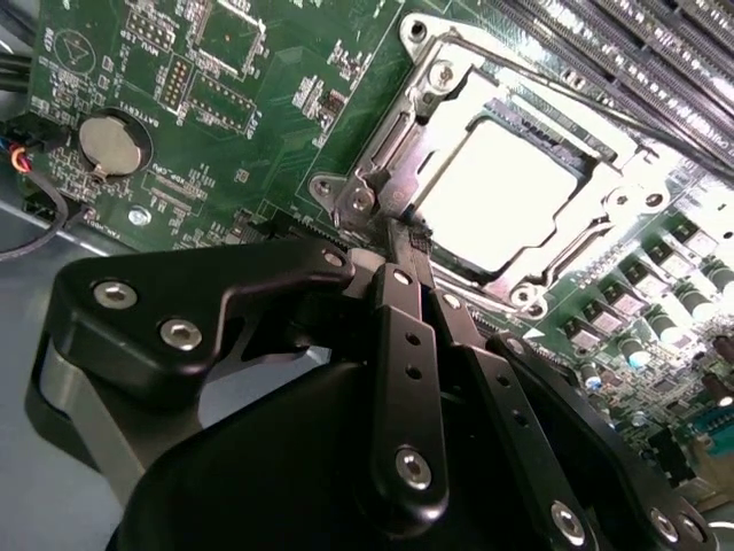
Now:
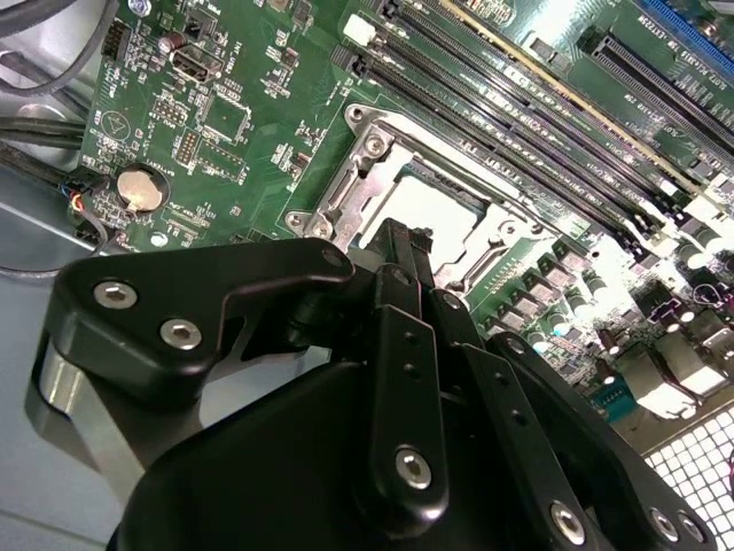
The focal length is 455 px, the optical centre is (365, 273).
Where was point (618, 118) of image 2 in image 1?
out of view
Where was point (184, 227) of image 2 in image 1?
[172, 200]
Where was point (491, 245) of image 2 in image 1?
[591, 221]
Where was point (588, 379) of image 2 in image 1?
[690, 398]
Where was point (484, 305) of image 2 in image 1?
[567, 304]
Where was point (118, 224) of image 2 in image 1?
[85, 196]
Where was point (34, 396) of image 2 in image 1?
on the gripper
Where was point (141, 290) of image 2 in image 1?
on the gripper
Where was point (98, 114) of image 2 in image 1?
[48, 34]
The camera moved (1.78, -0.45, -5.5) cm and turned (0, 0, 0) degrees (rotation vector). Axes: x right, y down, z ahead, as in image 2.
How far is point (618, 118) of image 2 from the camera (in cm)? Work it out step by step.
In image 1: out of view, so can't triangulate
Depth ≈ 17.4 cm
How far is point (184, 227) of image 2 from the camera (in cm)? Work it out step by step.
In image 1: (172, 200)
Lens distortion: small
Without the rotation = (172, 200) rotated by (0, 0, 0) degrees = (172, 200)
Parallax in y = 200 − 227 = -27 px
Pixels from centre = 200 − 273 = -73 px
Depth = (focal length × move down − pixels from centre × move ahead) / parallax = (455 × (-0.45) − (-73) × (-5.5)) / (-27) = (-204.75 − 401.5) / (-27) = -606.25 / (-27) = 22.5 cm
